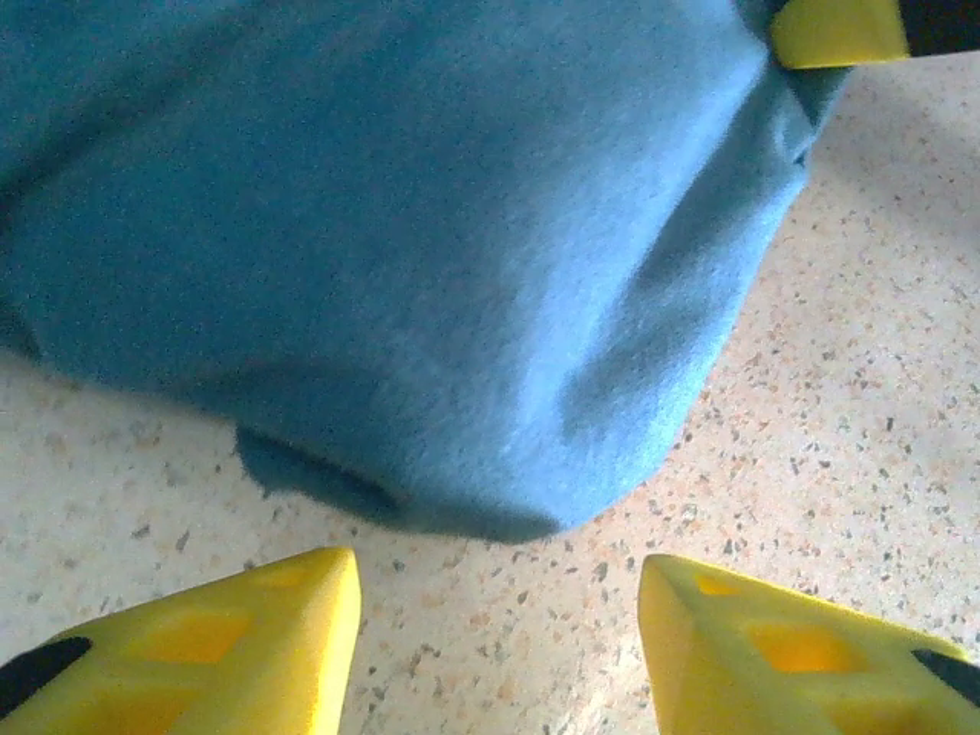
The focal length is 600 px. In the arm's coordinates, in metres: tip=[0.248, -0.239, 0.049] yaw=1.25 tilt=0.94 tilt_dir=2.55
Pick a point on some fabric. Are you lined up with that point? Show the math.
Fabric: pixel (444, 244)
Spot straight below the gripper: (437, 597)
Gap right in the picture ≈ -0.012 m
Gap up in the picture ≈ 0.061 m
Picture right, in the arm's axes = (cos(yaw), sin(yaw)) = (cos(1.25), sin(1.25)) = (0.315, 0.949)
Picture up, in the arm's axes = (-sin(yaw), cos(yaw)) = (-0.949, 0.315)
Move = gap right × picture right + gap up × picture up = -0.012 × (0.315, 0.949) + 0.061 × (-0.949, 0.315) = (-0.062, 0.008) m
Goal = tip + move = (0.248, -0.239) + (-0.062, 0.008) = (0.186, -0.231) m
Distance to move = √((-0.062)² + 0.008²) = 0.063 m
Lined up (within 0.02 m)? 0.063 ≥ 0.02, so no
